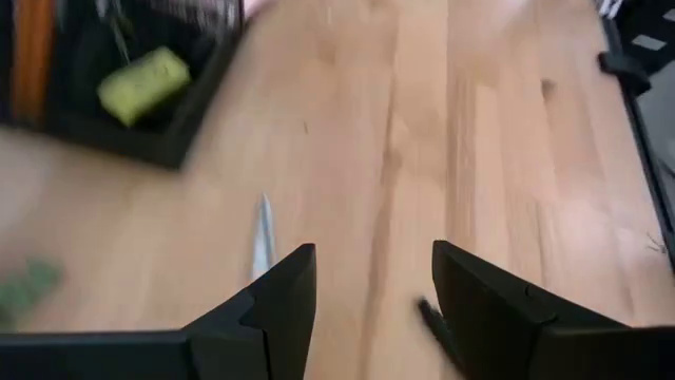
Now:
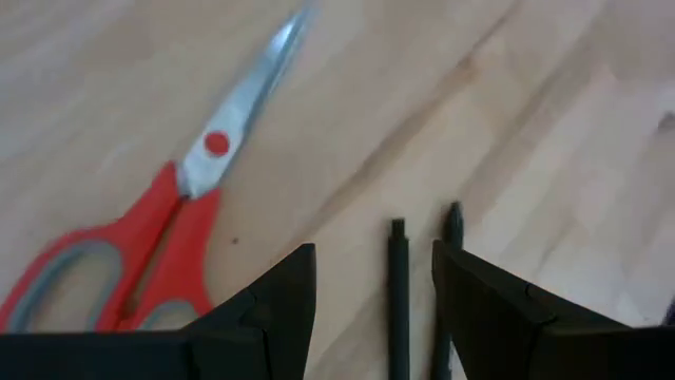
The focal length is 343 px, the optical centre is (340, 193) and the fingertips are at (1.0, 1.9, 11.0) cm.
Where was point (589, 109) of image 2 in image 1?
[489, 117]
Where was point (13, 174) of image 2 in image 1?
out of view
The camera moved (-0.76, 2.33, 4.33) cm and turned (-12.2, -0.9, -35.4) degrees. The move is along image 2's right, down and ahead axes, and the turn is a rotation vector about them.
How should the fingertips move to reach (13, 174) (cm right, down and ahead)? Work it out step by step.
Same point in image 1: out of view, so can't triangulate
Depth ≈ 11.7 cm
Right of the camera ≈ -11.3 cm
Down from the camera ≈ -0.6 cm
Offset = (right, down, depth) - fingertips = (-11.3, -0.6, 11.7) - (1.0, 1.9, 11.0) = (-12.3, -2.5, 0.7) cm
If I closed now, would that point be between the fingertips? no
